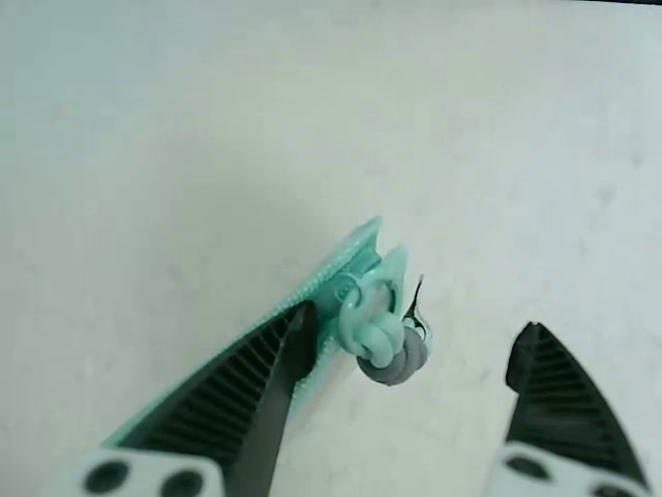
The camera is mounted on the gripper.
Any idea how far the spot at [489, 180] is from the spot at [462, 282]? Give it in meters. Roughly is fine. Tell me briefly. approx 0.06 m
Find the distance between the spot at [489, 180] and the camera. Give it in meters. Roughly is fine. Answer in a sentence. The depth is 0.28 m.
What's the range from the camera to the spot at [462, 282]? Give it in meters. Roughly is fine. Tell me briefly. Approximately 0.28 m.
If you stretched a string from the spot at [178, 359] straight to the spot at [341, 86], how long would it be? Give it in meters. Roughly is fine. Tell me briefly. Just about 0.21 m.
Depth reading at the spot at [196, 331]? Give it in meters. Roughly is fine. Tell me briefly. Looks like 0.30 m.
